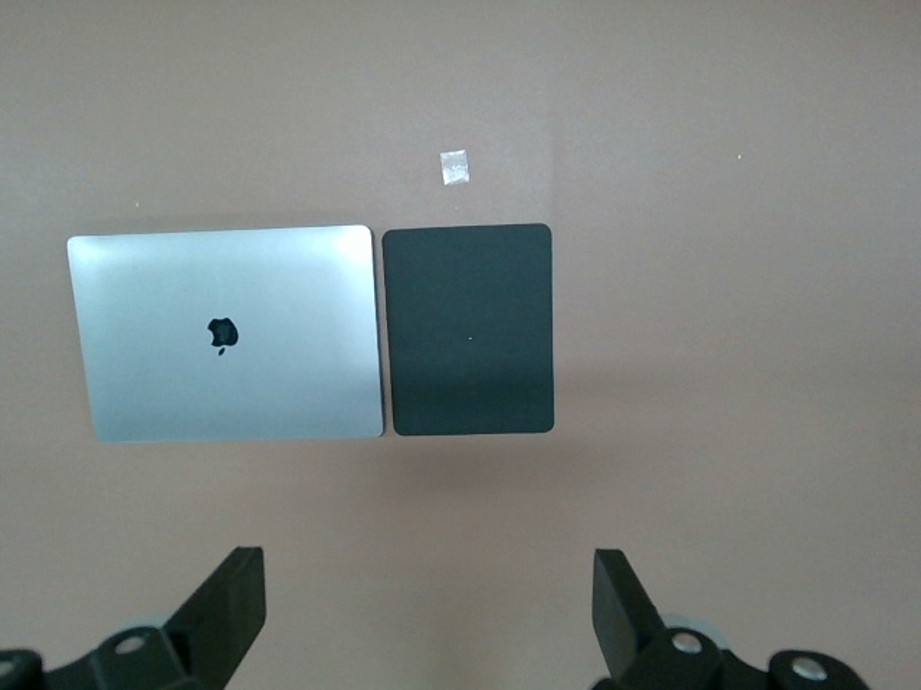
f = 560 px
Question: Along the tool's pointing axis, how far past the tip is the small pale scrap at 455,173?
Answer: About 37.8 centimeters along the axis.

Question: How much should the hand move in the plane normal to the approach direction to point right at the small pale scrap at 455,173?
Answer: It's 0.1 centimeters right and 19.7 centimeters up.

